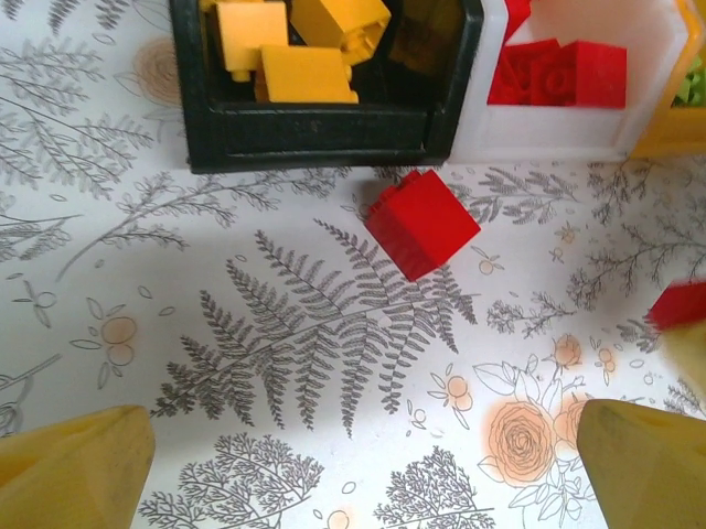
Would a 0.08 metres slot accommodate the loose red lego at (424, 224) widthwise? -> yes
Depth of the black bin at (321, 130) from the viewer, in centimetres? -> about 18.3 centimetres
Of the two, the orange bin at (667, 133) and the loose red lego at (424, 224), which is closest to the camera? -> the loose red lego
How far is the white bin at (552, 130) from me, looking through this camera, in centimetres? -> about 22.0 centimetres
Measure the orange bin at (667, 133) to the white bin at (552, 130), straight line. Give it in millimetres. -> about 84 millimetres
